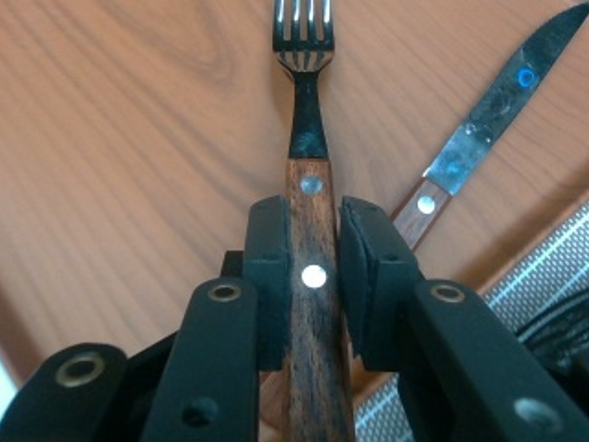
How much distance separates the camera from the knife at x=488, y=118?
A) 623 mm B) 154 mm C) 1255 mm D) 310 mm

B

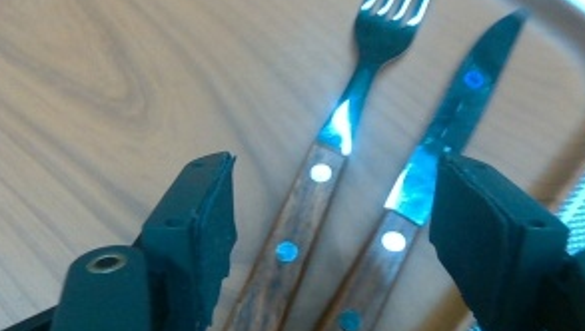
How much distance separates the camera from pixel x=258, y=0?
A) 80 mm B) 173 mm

B

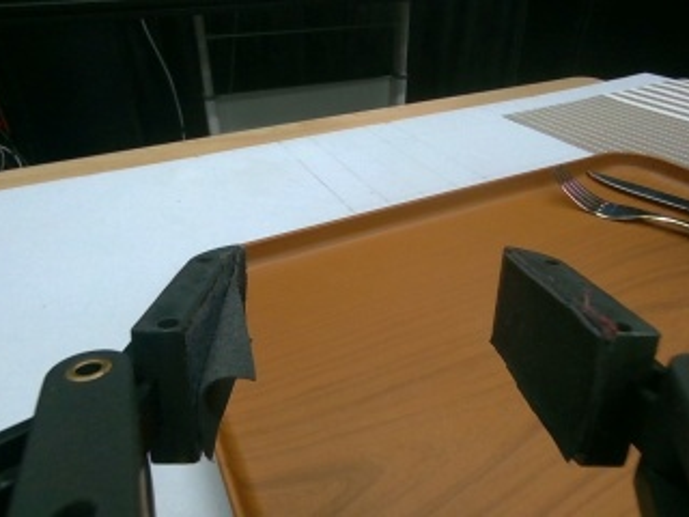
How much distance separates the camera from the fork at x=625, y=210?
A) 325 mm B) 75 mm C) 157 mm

A

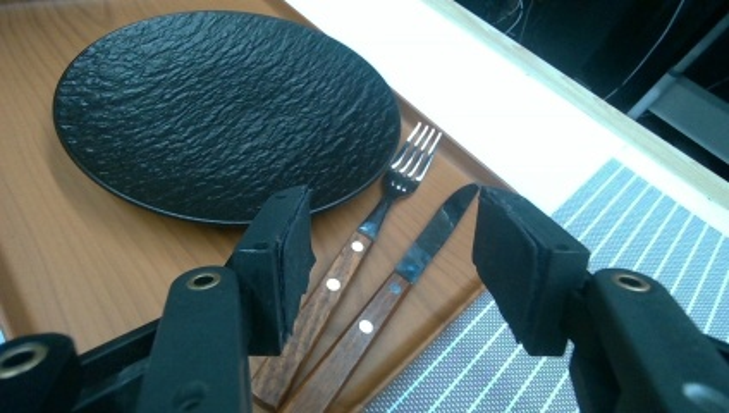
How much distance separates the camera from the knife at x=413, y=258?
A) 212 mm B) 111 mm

A

